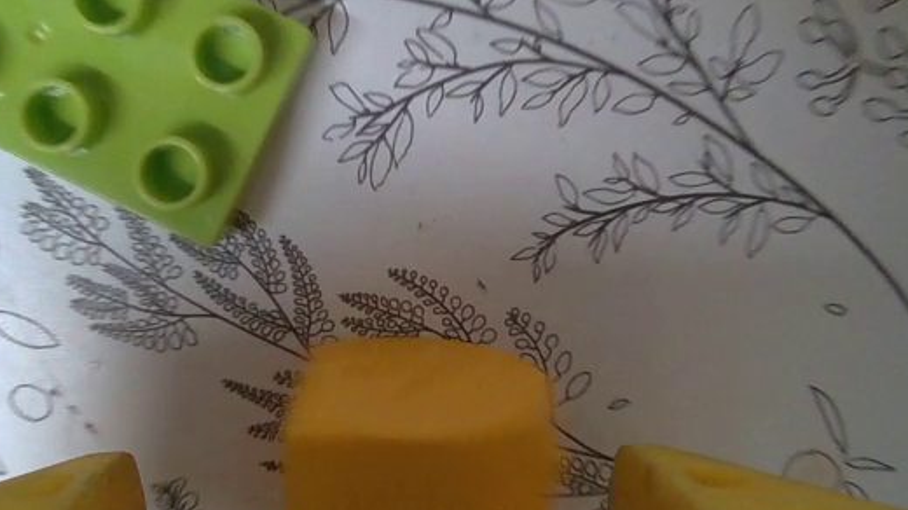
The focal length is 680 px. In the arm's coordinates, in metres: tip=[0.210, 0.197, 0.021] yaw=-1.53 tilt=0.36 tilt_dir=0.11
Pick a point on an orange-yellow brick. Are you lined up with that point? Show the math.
Orange-yellow brick: pixel (419, 493)
Going straight down, the gripper lands at: (377, 481)
Error right in the picture ≈ 0.005 m
Error up in the picture ≈ 0.010 m
Picture right, in the arm's axes = (cos(yaw), sin(yaw)) = (cos(-1.53), sin(-1.53)) = (0.041, -0.999)
Picture up, in the arm's axes = (-sin(yaw), cos(yaw)) = (0.999, 0.041)
Move = error right × picture right + error up × picture up = 0.005 × (0.041, -0.999) + 0.010 × (0.999, 0.041) = (0.010, -0.005) m
Target = tip + move = (0.210, 0.197) + (0.010, -0.005) = (0.220, 0.192) m
Length of the move = √(0.010² + (-0.005)²) = 0.011 m
Lined up (within 0.02 m)? 0.011 < 0.02, so yes
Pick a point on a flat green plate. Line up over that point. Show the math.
Flat green plate: pixel (49, 30)
Going straight down, the gripper lands at: (377, 481)
Error right in the picture ≈ -0.040 m
Error up in the picture ≈ 0.061 m
Picture right, in the arm's axes = (cos(yaw), sin(yaw)) = (cos(-1.53), sin(-1.53)) = (0.041, -0.999)
Picture up, in the arm's axes = (-sin(yaw), cos(yaw)) = (0.999, 0.041)
Move = error right × picture right + error up × picture up = -0.040 × (0.041, -0.999) + 0.061 × (0.999, 0.041) = (0.059, 0.042) m
Target = tip + move = (0.210, 0.197) + (0.059, 0.042) = (0.269, 0.239) m
Length of the move = √(0.059² + 0.042²) = 0.072 m
Lined up before the move (within 0.02 m)? 0.072 ≥ 0.02, so no
